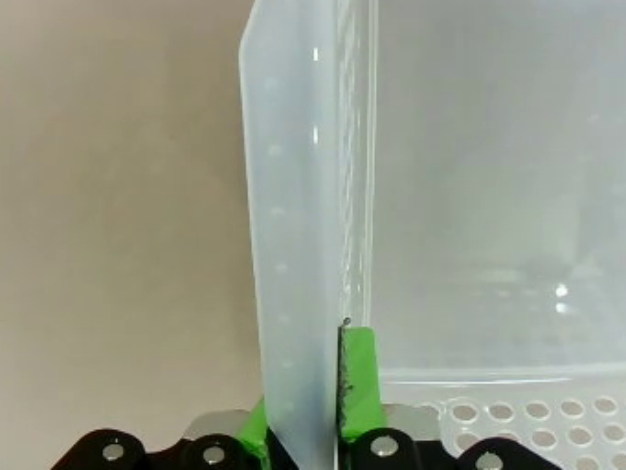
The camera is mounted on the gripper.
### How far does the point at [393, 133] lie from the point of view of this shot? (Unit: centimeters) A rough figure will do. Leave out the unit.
18

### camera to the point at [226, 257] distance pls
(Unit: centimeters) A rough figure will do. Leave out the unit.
22

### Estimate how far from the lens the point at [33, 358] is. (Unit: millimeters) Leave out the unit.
264

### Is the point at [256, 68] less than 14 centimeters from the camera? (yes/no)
yes

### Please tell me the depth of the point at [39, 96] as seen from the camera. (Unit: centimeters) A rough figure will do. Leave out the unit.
20

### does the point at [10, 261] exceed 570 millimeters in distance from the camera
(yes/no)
no

